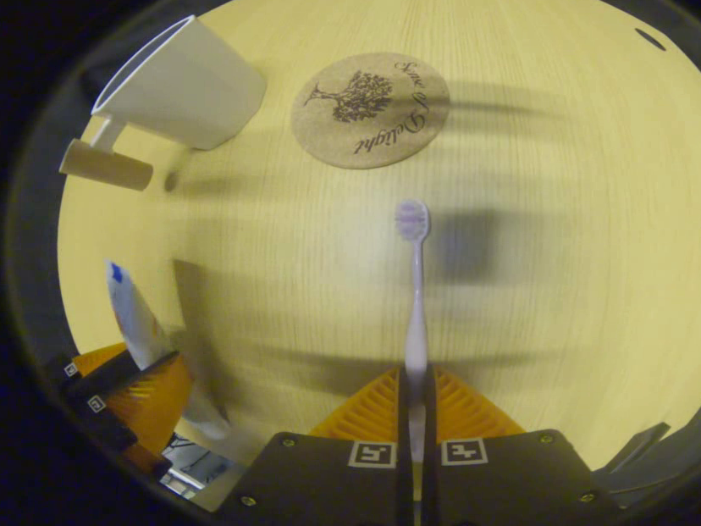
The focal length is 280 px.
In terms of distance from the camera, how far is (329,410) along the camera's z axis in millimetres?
154

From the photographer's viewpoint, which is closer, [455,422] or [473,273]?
[455,422]

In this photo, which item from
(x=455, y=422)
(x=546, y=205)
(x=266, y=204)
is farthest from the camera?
(x=266, y=204)

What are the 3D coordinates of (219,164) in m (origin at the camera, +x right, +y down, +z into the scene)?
(-0.093, -0.072, 0.158)

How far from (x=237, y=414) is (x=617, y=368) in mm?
291

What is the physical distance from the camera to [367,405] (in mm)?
101

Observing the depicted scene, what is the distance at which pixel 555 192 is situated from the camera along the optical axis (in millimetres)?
109

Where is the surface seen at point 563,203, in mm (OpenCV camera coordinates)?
(111, -37, 108)

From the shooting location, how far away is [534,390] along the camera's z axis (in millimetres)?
120

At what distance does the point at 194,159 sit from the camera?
164 mm

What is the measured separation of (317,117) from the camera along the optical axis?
0.446 feet

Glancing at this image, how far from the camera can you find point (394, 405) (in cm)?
9.9

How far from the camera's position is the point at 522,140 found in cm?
11.1

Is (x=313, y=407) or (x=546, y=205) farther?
(x=313, y=407)

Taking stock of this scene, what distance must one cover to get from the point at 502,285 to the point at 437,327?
4.2 cm

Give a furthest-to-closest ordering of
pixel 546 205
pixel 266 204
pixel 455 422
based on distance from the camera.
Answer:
1. pixel 266 204
2. pixel 546 205
3. pixel 455 422

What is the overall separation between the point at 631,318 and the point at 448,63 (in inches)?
8.75

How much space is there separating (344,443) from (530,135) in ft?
0.596

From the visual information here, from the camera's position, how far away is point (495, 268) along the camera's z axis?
122mm

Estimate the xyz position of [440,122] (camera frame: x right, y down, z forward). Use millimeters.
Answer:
(44, -86, 121)

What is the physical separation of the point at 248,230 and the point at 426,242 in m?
0.103

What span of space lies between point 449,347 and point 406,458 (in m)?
0.081

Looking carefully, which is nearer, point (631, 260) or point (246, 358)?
point (631, 260)
